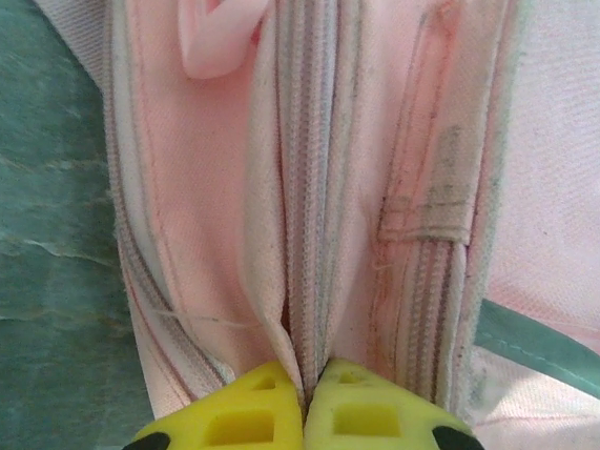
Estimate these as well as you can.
Q: 12cm: is point (435, 295) farther than that from the camera?
A: No
Q: How far does point (1, 34) sit from point (435, 295)? (Unit: cm) Leave out the unit.
A: 13.9
Q: distance camera point (388, 264)
(Unit: cm) Leave out the unit.
A: 10.5
Q: How far off is point (295, 161) from whoever took this picture? (Unit: cm) Leave out the unit.
A: 8.2
Q: If I'm looking through this camera, how far away is point (234, 304)? (Unit: cm) Leave out the unit.
A: 10.6
Q: I'd like to know the distance between point (41, 3) and point (388, 264). (Unit: cm) Leave out the unit.
A: 12.7
